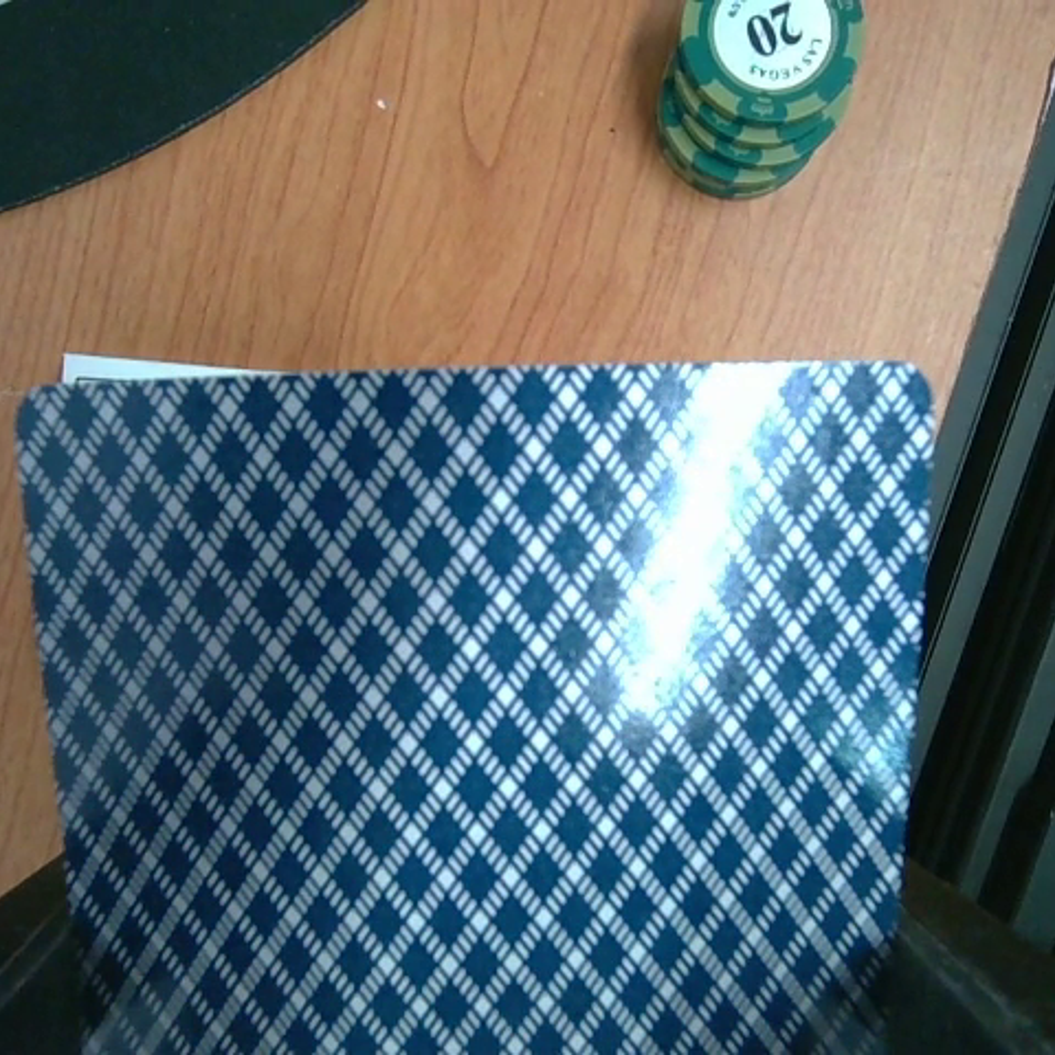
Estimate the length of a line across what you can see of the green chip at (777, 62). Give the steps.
Physical size ≈ 3.8 cm
Edges: (682, 62), (858, 62)
Size in pixels = 858 - 682 = 176 px
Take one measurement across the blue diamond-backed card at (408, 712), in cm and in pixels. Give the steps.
Physical size ≈ 6.1 cm
Edges: (50, 717), (914, 706)
Size in pixels = √((914 - 50)² + (717 - 706)²) = 864 px
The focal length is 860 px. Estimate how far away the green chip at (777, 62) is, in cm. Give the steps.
Depth = focal length × physical size / size in pixels = 860 × 3.8 / 176 = 18.6 cm
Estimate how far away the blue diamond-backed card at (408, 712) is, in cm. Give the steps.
Depth = focal length × physical size / size in pixels = 860 × 6.1 / 864 = 6.1 cm
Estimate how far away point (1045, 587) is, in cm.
21.9
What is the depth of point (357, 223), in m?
0.209
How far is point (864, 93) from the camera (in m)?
0.206
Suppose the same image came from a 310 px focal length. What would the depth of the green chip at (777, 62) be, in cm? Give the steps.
Depth = focal length × physical size / size in pixels = 310 × 3.8 / 176 = 6.7 cm
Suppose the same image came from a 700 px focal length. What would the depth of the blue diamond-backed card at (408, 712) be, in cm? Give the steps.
Depth = focal length × physical size / size in pixels = 700 × 6.1 / 864 = 4.9 cm
